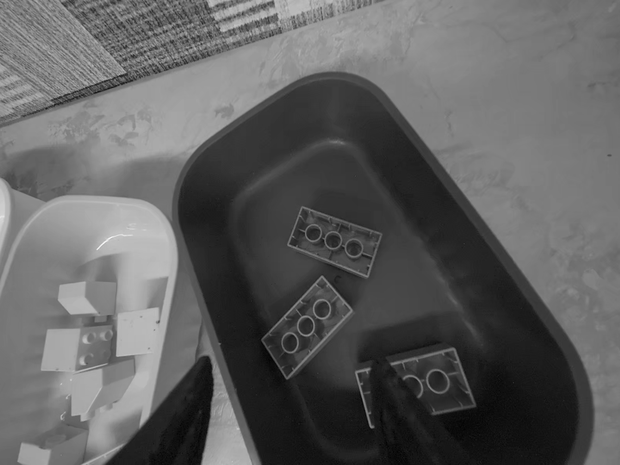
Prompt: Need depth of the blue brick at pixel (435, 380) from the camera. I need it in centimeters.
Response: 17.1

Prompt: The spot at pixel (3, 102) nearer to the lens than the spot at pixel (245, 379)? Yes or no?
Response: no

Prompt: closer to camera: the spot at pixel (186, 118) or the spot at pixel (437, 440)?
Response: spot at pixel (437, 440)

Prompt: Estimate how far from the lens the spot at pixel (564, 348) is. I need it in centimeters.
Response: 12.8

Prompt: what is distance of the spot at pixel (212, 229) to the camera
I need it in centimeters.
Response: 21.0

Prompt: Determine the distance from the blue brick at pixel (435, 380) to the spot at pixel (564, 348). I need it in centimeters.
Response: 6.8

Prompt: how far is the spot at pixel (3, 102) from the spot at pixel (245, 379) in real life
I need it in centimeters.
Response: 50.2

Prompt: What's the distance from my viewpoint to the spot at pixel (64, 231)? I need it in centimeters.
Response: 22.3

